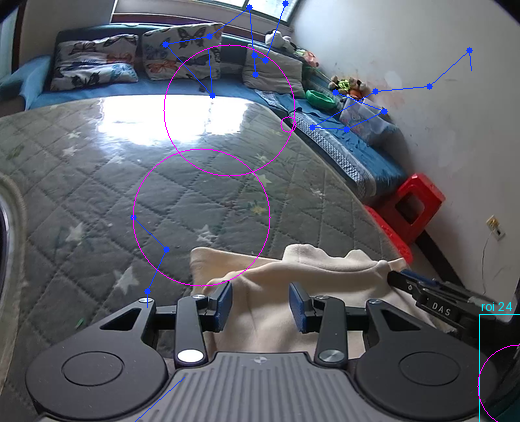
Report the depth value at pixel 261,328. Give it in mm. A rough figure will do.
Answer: 166
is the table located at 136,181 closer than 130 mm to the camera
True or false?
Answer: false
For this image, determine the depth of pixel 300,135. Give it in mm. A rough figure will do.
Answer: 1583
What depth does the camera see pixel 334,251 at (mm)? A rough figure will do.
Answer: 277
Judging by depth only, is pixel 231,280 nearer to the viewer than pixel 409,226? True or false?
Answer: true
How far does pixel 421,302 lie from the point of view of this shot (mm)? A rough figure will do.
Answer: 193
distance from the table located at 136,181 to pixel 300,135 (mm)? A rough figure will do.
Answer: 1528
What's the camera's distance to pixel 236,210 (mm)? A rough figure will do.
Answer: 265
